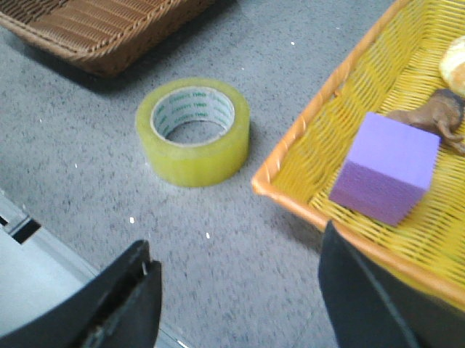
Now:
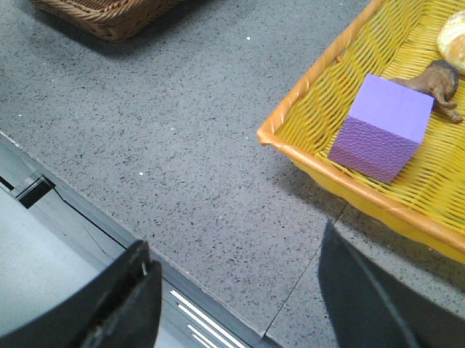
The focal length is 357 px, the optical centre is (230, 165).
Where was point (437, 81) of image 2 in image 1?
[442, 113]
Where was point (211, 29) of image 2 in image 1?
[204, 60]
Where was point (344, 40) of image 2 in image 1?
[341, 73]
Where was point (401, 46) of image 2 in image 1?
[402, 73]
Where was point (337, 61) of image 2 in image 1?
[335, 95]
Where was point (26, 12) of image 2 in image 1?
[15, 48]
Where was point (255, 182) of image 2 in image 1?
[252, 226]
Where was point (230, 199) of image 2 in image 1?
[226, 246]
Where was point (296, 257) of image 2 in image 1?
[298, 309]
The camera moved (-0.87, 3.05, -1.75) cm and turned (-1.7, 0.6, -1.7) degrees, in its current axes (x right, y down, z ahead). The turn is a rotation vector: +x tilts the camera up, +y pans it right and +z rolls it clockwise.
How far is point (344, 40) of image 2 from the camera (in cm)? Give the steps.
In image 1: (341, 73)
Lens distortion: small
Without the rotation = (341, 73) rotated by (1.7, -0.6, 1.7) degrees = (341, 65)
Parallax in y = 65 - 40 = 25 px
Pixels from centre = 65 - 165 = -100 px
Depth = (focal length * move down - pixels from centre * move ahead) / parallax = (357 * 3.05 - (-100) * (-1.75)) / 25 = (1088.85 - 175) / 25 = 913.85 / 25 = 36.6 cm
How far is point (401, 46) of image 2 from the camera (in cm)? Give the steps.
In image 1: (402, 73)
Lens distortion: small
Without the rotation = (402, 73) rotated by (1.7, -0.6, 1.7) degrees = (402, 67)
Parallax in y = 67 - 46 = 21 px
Pixels from centre = 67 - 165 = -98 px
Depth = (focal length * move down - pixels from centre * move ahead) / parallax = (357 * 3.05 - (-98) * (-1.75)) / 21 = (1088.85 - 171.5) / 21 = 917.35 / 21 = 43.7 cm
